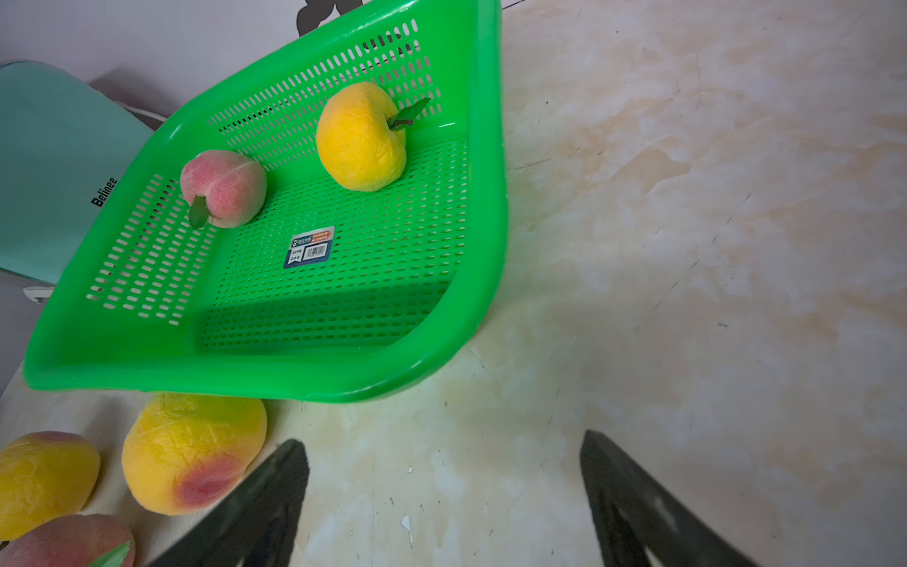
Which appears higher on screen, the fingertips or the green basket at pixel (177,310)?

the green basket at pixel (177,310)

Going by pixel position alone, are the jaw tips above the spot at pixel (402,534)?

yes

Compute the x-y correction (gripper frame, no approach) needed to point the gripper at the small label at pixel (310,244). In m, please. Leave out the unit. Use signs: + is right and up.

(-0.130, -0.023)

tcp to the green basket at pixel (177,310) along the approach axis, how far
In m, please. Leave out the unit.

0.200

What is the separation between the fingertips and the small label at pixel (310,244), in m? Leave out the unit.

0.256

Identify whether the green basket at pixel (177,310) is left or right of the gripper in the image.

left

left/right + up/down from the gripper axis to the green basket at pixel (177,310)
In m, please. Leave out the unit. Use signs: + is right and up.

(-0.264, -0.080)

